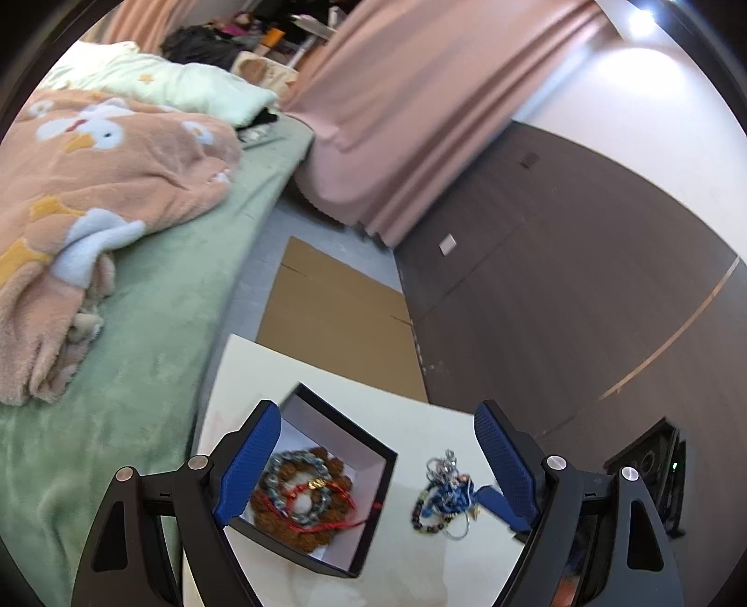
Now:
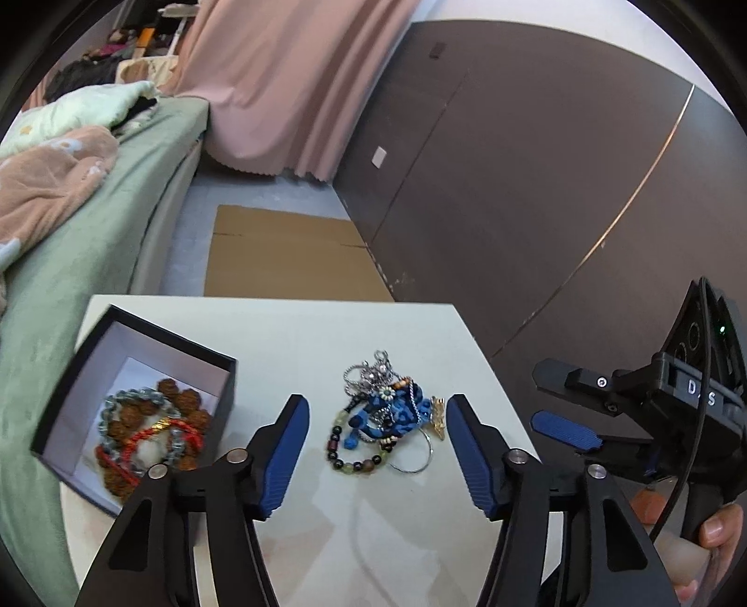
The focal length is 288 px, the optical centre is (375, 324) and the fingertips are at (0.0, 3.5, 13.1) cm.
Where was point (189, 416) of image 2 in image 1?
[337, 479]
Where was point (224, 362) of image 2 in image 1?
[388, 453]
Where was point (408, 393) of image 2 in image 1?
[466, 486]
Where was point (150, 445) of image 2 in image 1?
[306, 498]
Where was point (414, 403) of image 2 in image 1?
[468, 493]
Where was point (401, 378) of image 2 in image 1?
[462, 474]
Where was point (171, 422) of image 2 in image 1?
[326, 482]
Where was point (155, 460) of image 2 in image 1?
[308, 509]
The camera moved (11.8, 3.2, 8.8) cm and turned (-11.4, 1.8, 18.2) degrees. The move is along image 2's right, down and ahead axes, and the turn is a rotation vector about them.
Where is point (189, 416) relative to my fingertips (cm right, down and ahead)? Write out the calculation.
Match in image 1: (337, 479)
Lens distortion: too large to triangulate
Depth ≈ 15.3 cm
Right of the camera ≈ -12.1 cm
Down from the camera ≈ 6.0 cm
Offset = (right, down, depth) - fingertips = (-12.1, 6.0, 15.3) - (0.0, 3.5, 13.1) = (-12.1, 2.5, 2.2) cm
Between the fingers? no
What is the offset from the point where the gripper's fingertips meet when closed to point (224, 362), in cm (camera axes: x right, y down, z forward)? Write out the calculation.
Match in image 1: (388, 453)
Lens distortion: too large to triangulate
Depth ≈ 15.3 cm
Right of the camera ≈ -8.9 cm
Down from the camera ≈ 2.2 cm
Offset = (right, down, depth) - fingertips = (-8.9, 2.2, 15.3) - (0.0, 3.5, 13.1) = (-8.9, -1.3, 2.2) cm
Between the fingers? no
